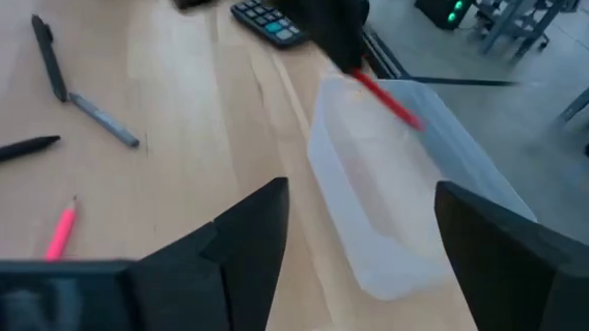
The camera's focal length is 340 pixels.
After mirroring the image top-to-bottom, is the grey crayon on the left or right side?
Left.

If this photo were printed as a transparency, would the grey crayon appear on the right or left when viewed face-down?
Right.

